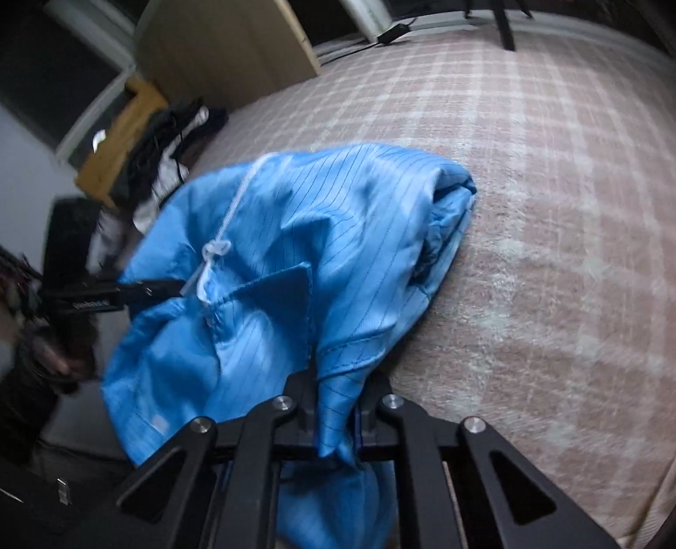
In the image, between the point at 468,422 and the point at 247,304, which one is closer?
the point at 468,422

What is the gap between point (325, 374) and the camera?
0.085 meters

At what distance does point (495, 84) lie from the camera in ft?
0.608

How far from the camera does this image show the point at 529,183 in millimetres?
134

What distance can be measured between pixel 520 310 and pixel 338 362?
9.5 cm

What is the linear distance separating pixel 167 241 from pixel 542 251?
264 millimetres

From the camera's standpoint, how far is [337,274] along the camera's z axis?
0.094 m

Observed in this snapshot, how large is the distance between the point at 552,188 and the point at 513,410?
0.434 feet

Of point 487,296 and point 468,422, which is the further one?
point 487,296

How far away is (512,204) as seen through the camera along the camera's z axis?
0.135 meters

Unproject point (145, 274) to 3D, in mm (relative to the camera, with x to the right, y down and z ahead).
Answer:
(-159, -1, 182)

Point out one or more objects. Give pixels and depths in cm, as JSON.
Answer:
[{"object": "pink checked bedspread", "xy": [533, 207], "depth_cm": 12.7}]

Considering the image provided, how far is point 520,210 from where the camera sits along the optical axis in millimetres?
131

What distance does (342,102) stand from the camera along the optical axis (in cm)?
30.3

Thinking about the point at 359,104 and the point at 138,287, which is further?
the point at 359,104

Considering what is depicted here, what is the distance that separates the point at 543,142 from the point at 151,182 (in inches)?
23.38

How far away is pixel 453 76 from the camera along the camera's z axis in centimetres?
22.1

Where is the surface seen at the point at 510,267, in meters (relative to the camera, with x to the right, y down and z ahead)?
(0.092, -0.004, 0.123)
